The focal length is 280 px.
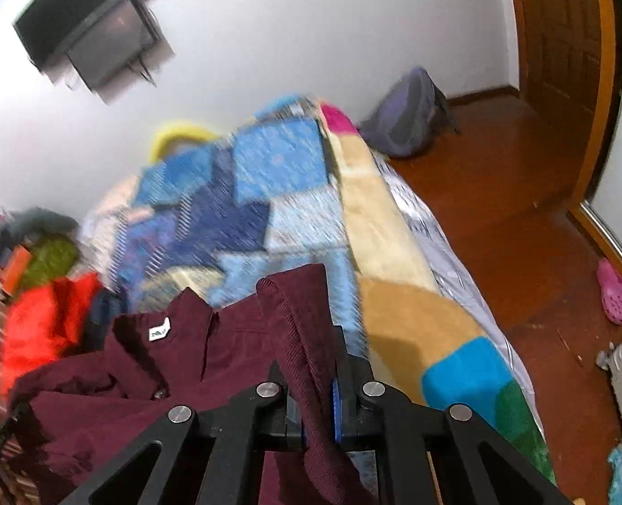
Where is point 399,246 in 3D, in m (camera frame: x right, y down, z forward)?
(0.138, -0.010, 0.423)

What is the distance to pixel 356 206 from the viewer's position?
19.57 inches

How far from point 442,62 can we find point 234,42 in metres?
1.140

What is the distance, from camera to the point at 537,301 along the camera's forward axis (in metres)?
0.669

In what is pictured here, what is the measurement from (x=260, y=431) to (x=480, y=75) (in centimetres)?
203.2

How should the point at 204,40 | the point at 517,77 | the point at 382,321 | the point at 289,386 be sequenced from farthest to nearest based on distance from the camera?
1. the point at 517,77
2. the point at 204,40
3. the point at 382,321
4. the point at 289,386

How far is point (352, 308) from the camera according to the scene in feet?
0.903

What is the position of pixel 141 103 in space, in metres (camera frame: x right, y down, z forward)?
(-0.823, -0.740, 1.042)

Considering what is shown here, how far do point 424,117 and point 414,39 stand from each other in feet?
1.688

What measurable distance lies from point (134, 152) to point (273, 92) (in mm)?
792

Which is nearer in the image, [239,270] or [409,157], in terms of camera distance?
[239,270]

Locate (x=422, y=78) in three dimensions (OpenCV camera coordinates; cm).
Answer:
(49.9, -79.3, 101.3)

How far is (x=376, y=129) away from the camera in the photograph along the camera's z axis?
1242 millimetres

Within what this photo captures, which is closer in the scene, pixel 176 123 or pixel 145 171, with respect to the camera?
pixel 145 171

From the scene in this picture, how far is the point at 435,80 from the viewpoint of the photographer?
4.289 feet

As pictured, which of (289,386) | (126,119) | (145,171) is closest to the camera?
(289,386)

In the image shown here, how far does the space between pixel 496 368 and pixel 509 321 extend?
649 millimetres

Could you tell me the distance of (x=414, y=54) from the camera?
117.2 cm

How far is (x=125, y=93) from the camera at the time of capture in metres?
0.969

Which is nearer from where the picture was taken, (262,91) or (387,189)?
(387,189)

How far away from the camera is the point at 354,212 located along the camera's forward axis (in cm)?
48.8

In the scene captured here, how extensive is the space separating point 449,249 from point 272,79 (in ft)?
3.784

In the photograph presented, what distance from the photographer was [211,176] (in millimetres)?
589
